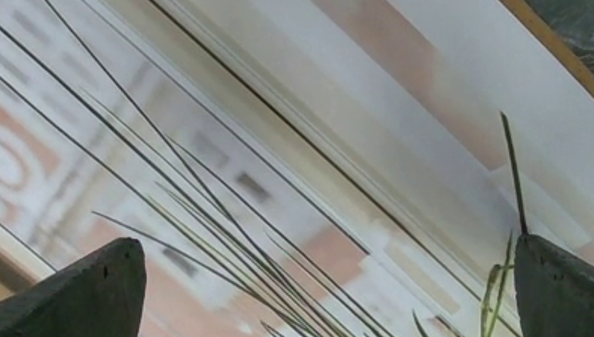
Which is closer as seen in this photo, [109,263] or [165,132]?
[109,263]

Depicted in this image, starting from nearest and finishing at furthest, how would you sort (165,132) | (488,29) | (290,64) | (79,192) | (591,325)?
(591,325), (488,29), (290,64), (165,132), (79,192)

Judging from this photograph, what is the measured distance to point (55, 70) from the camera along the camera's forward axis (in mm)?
175

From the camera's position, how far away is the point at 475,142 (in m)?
0.139

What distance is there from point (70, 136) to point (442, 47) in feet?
0.359

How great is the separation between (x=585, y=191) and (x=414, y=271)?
48 mm

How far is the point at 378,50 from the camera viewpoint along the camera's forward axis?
136 millimetres

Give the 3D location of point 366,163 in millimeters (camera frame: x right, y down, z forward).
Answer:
(16, -1, 153)

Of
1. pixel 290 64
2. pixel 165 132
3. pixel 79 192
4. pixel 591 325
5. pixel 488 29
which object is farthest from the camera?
pixel 79 192

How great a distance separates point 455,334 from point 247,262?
61 millimetres

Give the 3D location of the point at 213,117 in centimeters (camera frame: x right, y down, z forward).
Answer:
(-2.0, -1.3, 16.3)

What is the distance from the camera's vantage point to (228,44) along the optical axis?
15.0 cm

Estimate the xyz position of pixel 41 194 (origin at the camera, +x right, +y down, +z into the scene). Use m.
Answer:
(-0.078, 0.008, 0.206)

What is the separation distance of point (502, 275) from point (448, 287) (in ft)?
0.048

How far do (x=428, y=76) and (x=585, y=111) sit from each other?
32mm

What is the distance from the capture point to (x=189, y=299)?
20.6 centimetres

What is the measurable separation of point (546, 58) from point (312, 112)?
0.174ft

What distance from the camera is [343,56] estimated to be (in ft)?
0.459

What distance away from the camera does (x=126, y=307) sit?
0.136 metres

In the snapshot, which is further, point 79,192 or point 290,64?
point 79,192

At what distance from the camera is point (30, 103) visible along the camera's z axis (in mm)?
185

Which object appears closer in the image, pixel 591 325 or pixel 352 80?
pixel 591 325

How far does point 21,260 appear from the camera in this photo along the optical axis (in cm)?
23.0
